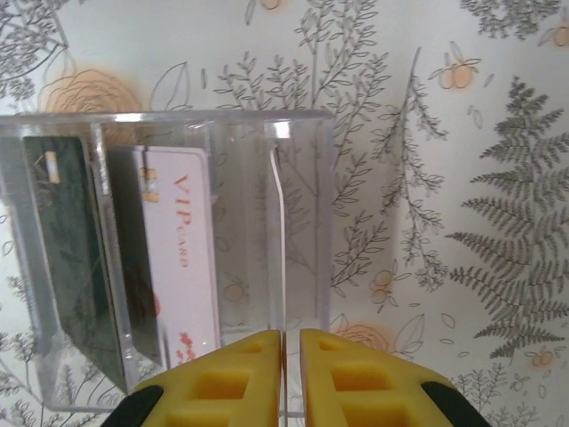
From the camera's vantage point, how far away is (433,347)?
7.77 inches

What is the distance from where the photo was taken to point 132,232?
12.6cm

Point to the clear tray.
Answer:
(213,116)

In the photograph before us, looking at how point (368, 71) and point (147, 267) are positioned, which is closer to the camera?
point (147, 267)

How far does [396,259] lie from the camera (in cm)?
18.0

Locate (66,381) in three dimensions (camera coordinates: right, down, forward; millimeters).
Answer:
(-110, 84, 171)

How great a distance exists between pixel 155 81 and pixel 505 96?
0.163 m

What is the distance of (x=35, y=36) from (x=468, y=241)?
0.716ft

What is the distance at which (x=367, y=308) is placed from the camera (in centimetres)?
18.5

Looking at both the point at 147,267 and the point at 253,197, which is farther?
the point at 253,197

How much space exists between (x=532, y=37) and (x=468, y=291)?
130mm

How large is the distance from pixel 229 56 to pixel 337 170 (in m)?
0.069

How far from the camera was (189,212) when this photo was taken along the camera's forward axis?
107mm

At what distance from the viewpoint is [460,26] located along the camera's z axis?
0.511 feet

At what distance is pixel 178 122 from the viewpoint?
14.6 cm

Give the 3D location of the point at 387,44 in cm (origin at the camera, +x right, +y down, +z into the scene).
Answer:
(4.5, -7.5, 15.3)

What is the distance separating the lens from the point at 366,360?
0.072 meters

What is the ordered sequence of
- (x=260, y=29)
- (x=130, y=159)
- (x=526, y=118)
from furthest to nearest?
(x=526, y=118)
(x=260, y=29)
(x=130, y=159)
